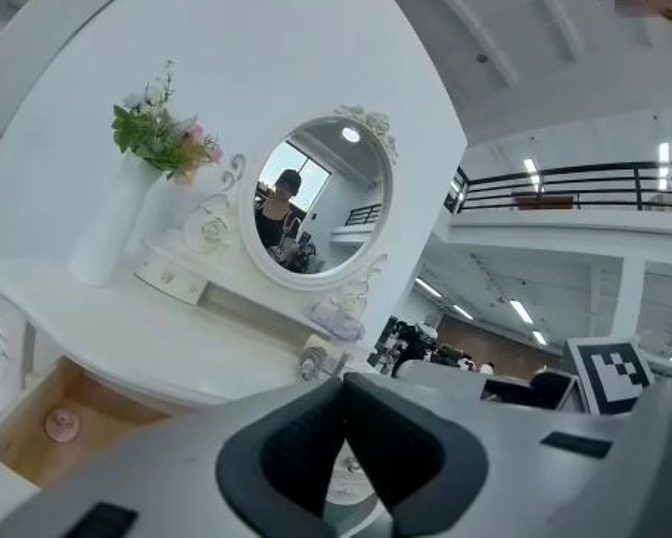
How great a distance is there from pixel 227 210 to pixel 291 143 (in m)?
0.29

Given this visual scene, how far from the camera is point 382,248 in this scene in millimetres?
822

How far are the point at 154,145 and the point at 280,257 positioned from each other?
18.57 inches

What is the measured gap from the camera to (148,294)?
40.3 centimetres

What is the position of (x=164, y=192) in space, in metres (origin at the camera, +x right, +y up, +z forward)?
(-0.485, 0.213, 0.520)

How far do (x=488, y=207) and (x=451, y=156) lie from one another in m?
2.76

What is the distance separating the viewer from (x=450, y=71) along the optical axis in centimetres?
328.4

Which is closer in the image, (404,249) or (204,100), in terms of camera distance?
(204,100)

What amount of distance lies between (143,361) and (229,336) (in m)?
0.24

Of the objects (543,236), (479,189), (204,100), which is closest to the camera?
(204,100)

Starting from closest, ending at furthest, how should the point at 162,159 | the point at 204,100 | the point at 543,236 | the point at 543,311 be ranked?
1. the point at 162,159
2. the point at 204,100
3. the point at 543,236
4. the point at 543,311

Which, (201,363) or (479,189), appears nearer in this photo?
(201,363)

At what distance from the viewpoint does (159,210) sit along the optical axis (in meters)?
0.52

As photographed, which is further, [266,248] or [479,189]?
[479,189]

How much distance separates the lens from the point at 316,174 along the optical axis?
71.2cm

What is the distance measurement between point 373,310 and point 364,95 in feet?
2.73

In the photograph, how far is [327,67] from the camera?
0.64m

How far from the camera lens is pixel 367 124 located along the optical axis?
2.343 ft

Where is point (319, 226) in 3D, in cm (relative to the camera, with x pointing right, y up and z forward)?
(-5.8, 14.6, 74.5)

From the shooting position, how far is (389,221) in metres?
0.82

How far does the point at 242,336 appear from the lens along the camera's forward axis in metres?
0.51

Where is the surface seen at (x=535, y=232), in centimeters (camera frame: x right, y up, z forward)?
(246.7, 44.3, 216.5)

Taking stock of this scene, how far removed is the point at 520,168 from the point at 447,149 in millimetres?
4964
